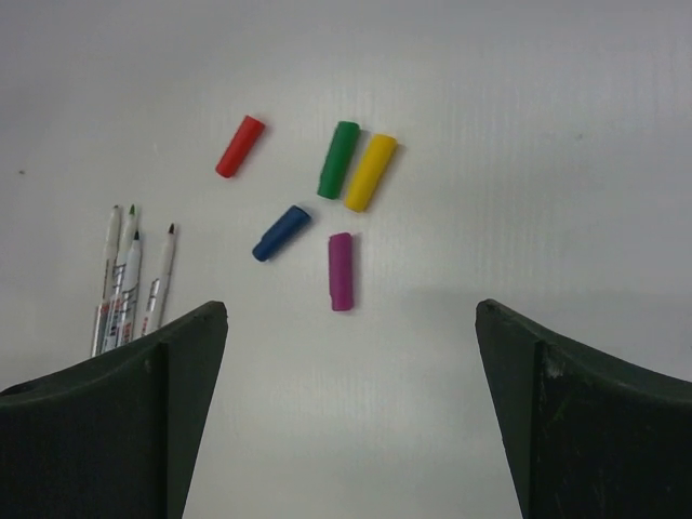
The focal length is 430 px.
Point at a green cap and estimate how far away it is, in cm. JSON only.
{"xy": [347, 132], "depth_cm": 22.2}
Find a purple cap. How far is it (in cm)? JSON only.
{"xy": [340, 242], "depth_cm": 22.5}
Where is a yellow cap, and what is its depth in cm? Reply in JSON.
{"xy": [378, 154], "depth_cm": 21.4}
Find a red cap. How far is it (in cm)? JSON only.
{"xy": [251, 129], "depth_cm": 25.0}
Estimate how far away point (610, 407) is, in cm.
7.2
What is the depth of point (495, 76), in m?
0.196
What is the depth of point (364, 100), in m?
0.226
